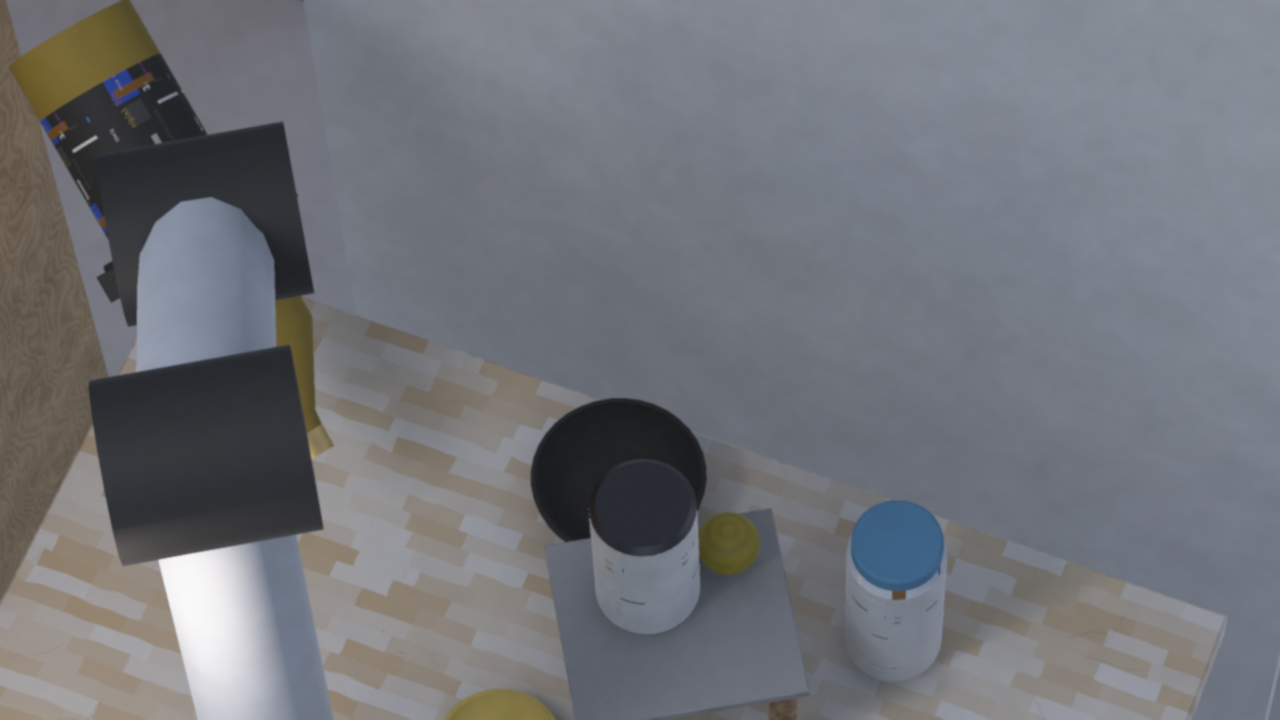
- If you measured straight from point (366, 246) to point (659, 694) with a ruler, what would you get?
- 2.6 ft.
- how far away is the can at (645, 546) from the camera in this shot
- 9.3 ft.
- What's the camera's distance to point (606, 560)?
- 9.3 ft.
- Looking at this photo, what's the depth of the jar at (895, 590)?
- 9.5 ft.
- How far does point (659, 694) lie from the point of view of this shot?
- 9.5 ft.
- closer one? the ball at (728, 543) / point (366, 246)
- The ball at (728, 543).
